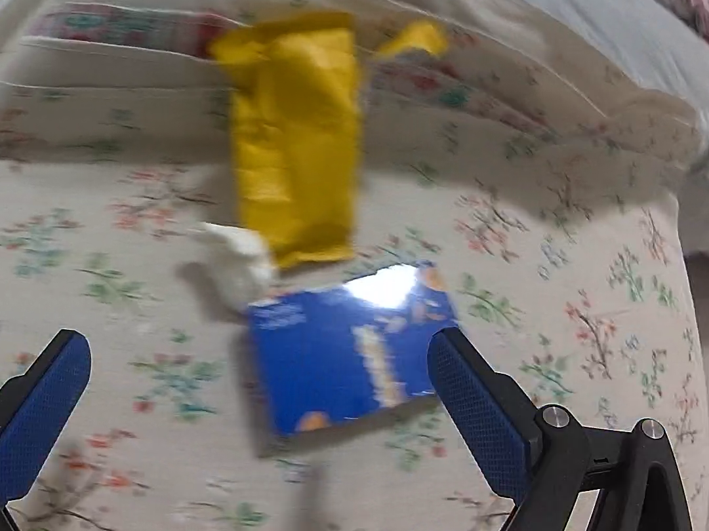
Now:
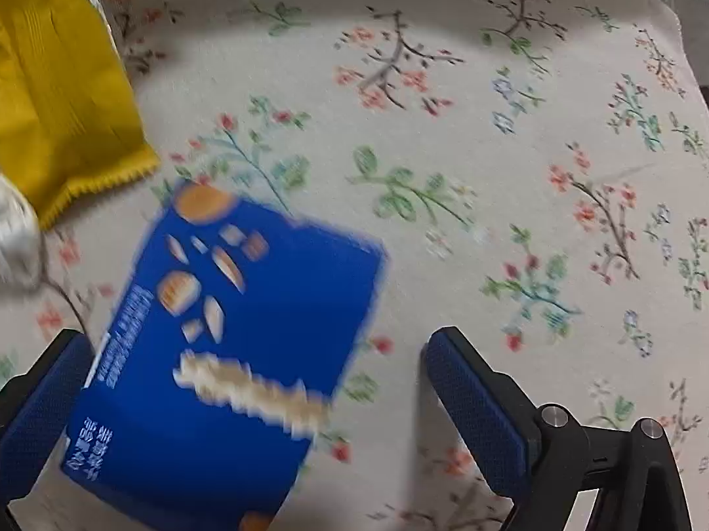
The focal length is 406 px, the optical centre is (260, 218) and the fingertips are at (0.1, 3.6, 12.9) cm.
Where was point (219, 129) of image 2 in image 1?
[389, 243]
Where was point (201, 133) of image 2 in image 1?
[379, 243]
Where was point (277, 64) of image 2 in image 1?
[423, 209]
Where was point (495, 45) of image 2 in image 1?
[547, 220]
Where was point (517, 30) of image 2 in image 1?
[562, 211]
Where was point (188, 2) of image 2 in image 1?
[373, 147]
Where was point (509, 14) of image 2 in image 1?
[559, 198]
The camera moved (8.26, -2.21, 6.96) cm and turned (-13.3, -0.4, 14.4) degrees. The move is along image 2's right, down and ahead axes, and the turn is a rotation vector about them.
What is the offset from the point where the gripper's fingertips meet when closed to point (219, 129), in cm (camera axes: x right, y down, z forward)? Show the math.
In image 1: (389, 243)
Lens distortion: small
With the camera's turn undone = (389, 243) rotated by (13.3, 0.4, -14.4) degrees = (385, 115)
Disparity in x = 385 - 219 = 166 px
Pixels from centre = 385 - 260 = 125 px
Depth = (focal length × move right - pixels from centre × move ahead) / disparity = (406 × 8.26 - 125 × 6.96) / 166 = (3353.56 - 870) / 166 = 2483.56 / 166 = 15.0 cm
Right of the camera = (x - centre x) × depth / focal length = (219 - 260) × 15.0 / 406 = -1.5 cm
Down from the camera = (y - centre y) × depth / focal length = (129 - 218) × 15.0 / 406 = -3.3 cm
Offset = (right, down, depth) - fingertips = (-1.5, -3.3, 15.0) - (0.1, 3.6, 12.9) = (-1.6, -6.9, 2.1) cm
Would closing now pinch that exact spot? no
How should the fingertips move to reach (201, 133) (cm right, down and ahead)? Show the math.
In image 1: (379, 243)
Lens distortion: small
With the camera's turn undone = (379, 243) rotated by (13.3, 0.4, -14.4) degrees = (375, 117)
Disparity in x = 375 - 201 = 174 px
Pixels from centre = 375 - 260 = 115 px
Depth = (focal length × move right - pixels from centre × move ahead) / disparity = (406 × 8.26 - 115 × 6.96) / 174 = (3353.56 - 800.4) / 174 = 2553.16 / 174 = 14.7 cm
Right of the camera = (x - centre x) × depth / focal length = (201 - 260) × 14.7 / 406 = -2.1 cm
Down from the camera = (y - centre y) × depth / focal length = (133 - 218) × 14.7 / 406 = -3.1 cm
Offset = (right, down, depth) - fingertips = (-2.1, -3.1, 14.7) - (0.1, 3.6, 12.9) = (-2.2, -6.7, 1.8) cm
Would closing now pinch that exact spot? no
